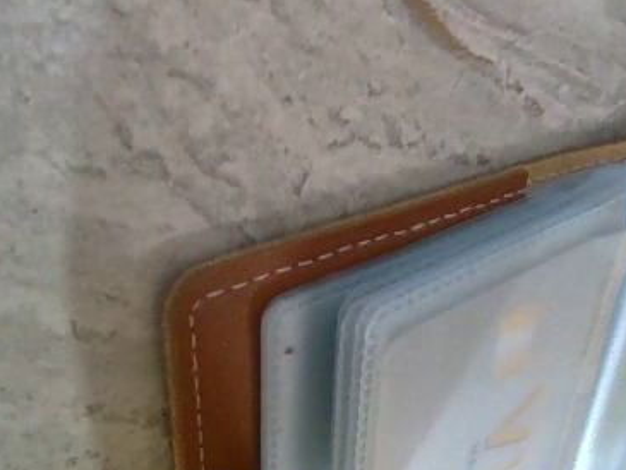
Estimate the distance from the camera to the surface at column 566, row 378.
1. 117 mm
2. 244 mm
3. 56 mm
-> 1.
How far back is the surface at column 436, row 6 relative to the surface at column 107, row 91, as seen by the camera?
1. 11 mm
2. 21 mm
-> 2.
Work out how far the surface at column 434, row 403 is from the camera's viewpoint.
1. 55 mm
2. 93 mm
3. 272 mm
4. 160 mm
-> 2.
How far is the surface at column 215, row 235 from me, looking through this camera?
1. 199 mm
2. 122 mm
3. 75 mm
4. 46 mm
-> 3.
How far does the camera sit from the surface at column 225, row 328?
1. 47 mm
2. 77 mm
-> 2.
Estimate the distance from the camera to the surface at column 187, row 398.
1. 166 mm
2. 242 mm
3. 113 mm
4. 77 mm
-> 4.
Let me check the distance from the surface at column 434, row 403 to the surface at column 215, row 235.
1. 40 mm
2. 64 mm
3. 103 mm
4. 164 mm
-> 1.
